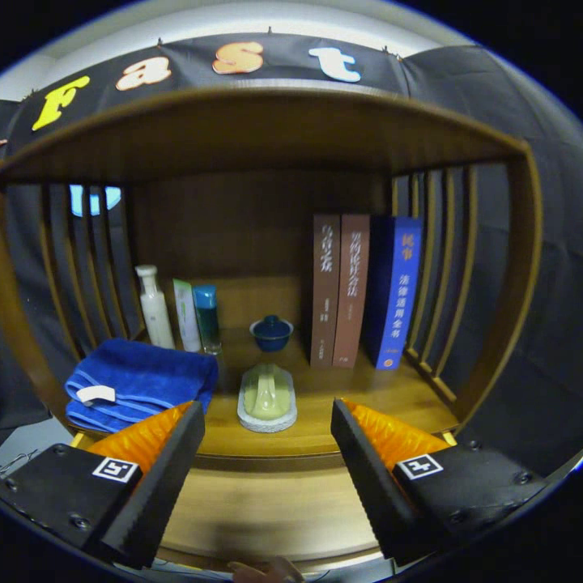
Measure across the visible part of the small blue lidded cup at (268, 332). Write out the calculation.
Physical size ≈ 7.2 cm
Endpoints: (251, 324), (287, 342)
Size in the image = √((287 − 251)² + (342 − 324)²) = 40 px
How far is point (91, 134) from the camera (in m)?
0.13
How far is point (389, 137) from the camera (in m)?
0.20
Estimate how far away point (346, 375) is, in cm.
38.2
